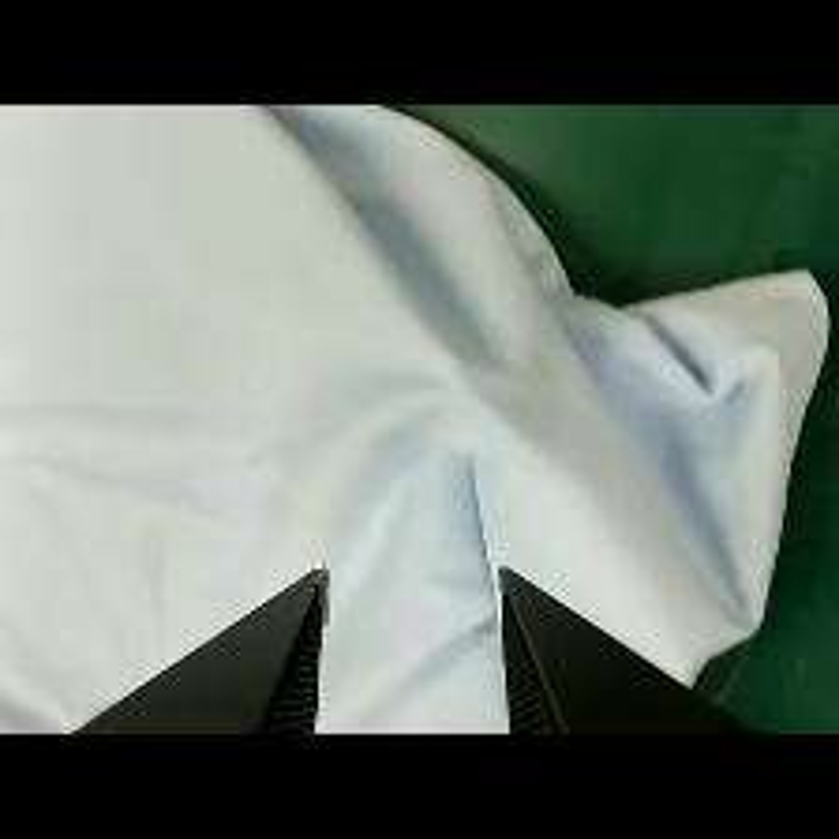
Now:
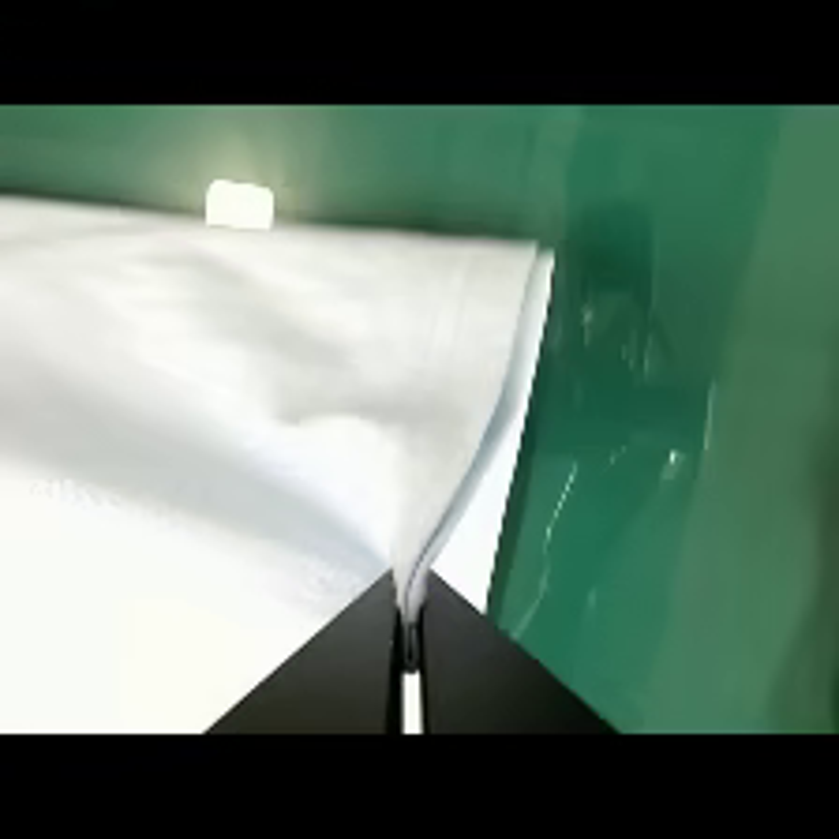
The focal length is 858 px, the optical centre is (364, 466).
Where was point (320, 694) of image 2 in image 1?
on the gripper
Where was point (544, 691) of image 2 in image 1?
on the gripper
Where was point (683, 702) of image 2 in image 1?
out of view
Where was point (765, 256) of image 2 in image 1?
out of view
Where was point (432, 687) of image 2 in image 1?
on the gripper
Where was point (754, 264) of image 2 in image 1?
out of view
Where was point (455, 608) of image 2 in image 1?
on the gripper
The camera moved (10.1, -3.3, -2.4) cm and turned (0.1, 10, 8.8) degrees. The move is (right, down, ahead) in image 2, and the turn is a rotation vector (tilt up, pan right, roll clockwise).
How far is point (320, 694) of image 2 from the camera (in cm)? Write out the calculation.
In image 1: it moves with the camera, so can't triangulate
Depth by eye: about 11.2 cm
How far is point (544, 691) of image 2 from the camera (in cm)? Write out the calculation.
In image 1: it moves with the camera, so can't triangulate
Depth by eye: about 11.8 cm
